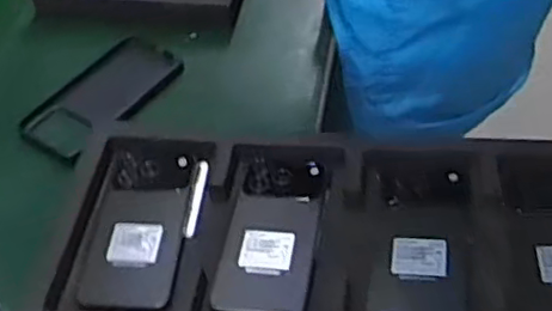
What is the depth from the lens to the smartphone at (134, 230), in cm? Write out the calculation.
Opposite edges: (168, 151), (124, 310)
Physical span parallel to the image plane ≈ 13.8 cm
Span in the image = √((168 - 124)² + (310 - 151)²) = 165 px
Focal length ≈ 750 px
Depth = focal length × physical span / span in the image = 750 × 13.8 / 165 = 62.7 cm
